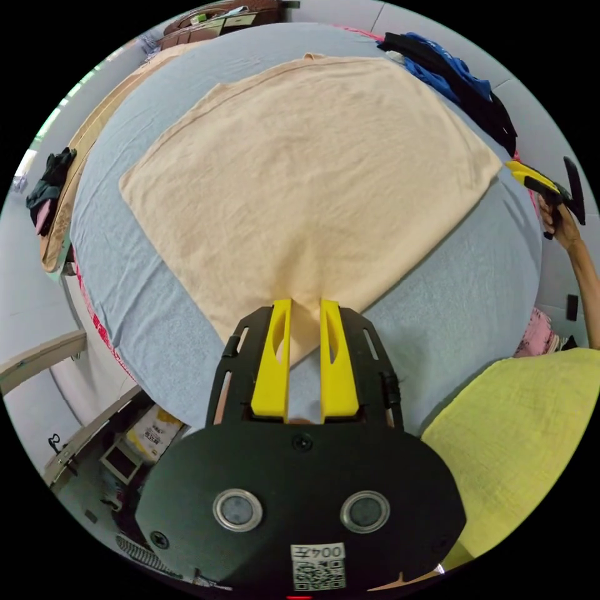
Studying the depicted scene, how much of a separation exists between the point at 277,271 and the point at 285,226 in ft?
0.17

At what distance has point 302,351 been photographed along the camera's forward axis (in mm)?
214

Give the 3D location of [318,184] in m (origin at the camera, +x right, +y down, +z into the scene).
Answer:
(0.019, -0.146, 0.183)

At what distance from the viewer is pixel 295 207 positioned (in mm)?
185

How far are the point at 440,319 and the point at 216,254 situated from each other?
0.33 m

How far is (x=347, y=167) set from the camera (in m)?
0.18

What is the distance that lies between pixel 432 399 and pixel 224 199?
46.4 centimetres

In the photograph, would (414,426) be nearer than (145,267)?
No

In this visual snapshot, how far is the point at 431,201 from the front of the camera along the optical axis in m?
0.19

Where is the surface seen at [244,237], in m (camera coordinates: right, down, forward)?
(-0.067, -0.078, 0.185)

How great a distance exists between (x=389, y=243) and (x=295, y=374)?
208mm

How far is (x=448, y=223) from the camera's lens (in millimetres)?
192

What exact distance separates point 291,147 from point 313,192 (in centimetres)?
7.8

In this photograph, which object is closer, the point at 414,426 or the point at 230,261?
the point at 230,261

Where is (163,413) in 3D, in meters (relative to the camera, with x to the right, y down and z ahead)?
(-1.188, 0.918, 1.042)

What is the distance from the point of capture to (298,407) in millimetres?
229

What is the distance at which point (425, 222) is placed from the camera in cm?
19.7

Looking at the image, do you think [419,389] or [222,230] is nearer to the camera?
[222,230]

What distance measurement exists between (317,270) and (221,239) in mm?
118

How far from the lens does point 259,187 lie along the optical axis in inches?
6.96

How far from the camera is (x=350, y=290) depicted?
20.7 cm
